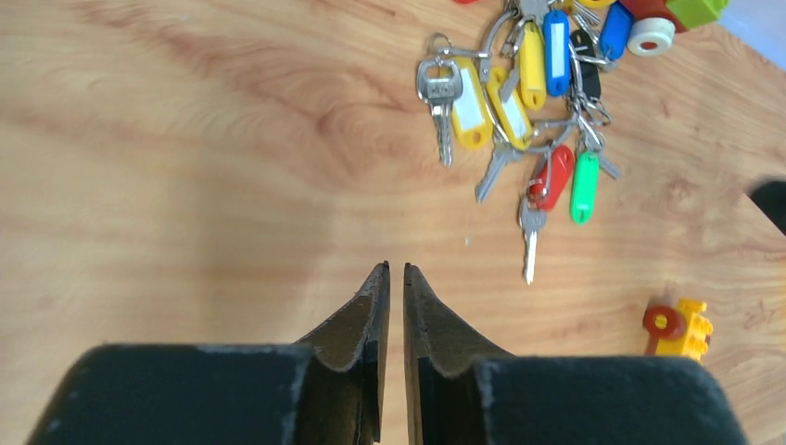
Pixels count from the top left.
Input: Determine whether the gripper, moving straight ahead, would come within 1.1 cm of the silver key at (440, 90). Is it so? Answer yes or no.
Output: No
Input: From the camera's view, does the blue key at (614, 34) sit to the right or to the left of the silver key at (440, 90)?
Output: Right
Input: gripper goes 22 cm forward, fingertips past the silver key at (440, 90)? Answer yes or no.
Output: Yes
